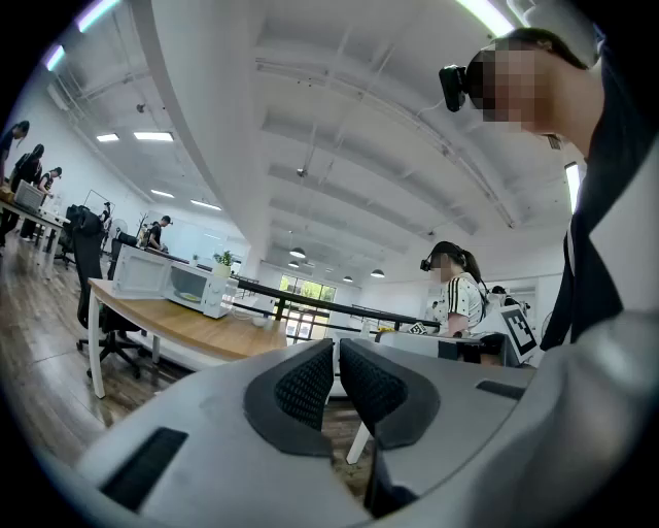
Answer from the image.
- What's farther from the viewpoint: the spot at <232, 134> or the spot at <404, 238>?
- The spot at <404, 238>.
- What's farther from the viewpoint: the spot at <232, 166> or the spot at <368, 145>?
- The spot at <368, 145>.
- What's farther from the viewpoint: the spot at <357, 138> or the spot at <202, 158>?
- The spot at <357, 138>.
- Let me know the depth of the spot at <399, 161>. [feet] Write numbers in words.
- Eight feet.
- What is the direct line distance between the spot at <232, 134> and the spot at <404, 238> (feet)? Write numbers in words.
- Seventeen feet.
